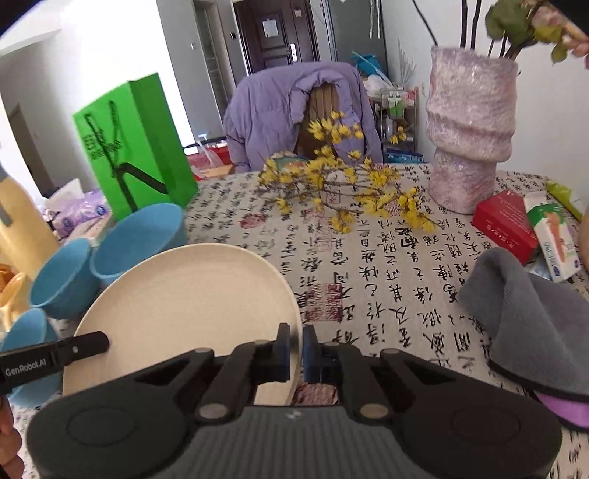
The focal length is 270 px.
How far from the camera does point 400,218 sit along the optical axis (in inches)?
13.96

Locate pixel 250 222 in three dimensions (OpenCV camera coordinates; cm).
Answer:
(-6.7, -6.5, 40.3)

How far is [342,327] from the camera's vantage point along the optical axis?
10.02 inches

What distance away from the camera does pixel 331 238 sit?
347mm

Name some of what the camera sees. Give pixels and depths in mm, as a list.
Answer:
- table (387, 265): 299 mm

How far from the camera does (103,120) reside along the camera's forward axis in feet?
1.079

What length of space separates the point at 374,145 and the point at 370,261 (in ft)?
2.582

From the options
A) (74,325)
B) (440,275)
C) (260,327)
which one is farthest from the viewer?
(74,325)

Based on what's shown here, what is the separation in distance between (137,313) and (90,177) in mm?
3874

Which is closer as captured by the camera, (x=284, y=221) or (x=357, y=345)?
(x=357, y=345)

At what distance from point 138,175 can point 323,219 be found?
328mm

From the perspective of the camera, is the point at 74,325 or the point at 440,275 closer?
the point at 440,275

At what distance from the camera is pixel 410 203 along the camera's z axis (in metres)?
0.298

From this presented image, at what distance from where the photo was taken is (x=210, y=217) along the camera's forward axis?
0.434 m

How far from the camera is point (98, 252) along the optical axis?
1.006 feet

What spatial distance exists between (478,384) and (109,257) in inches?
16.29

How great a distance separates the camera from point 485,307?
0.210 m

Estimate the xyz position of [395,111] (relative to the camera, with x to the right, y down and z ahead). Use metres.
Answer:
(0.614, -0.954, 1.413)
